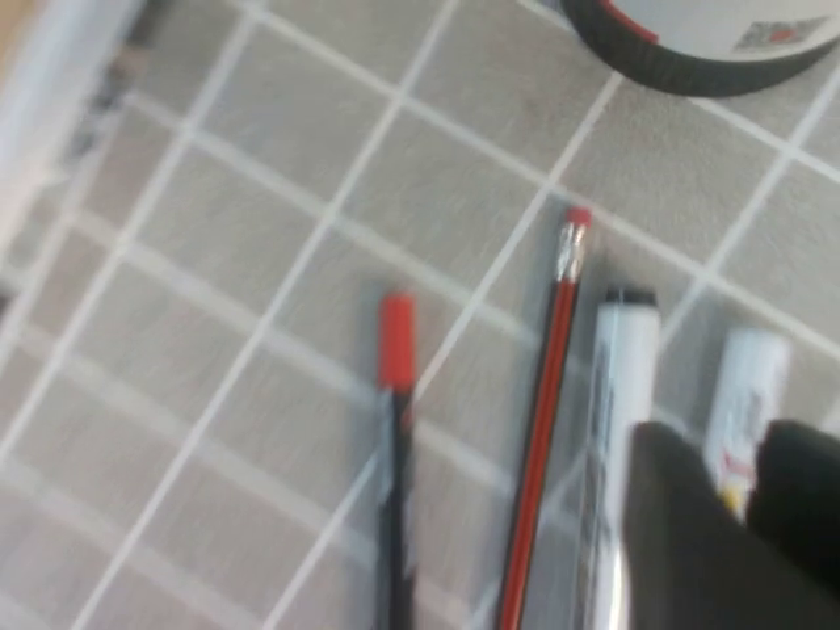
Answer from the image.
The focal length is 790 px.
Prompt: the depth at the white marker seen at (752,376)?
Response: approximately 205mm

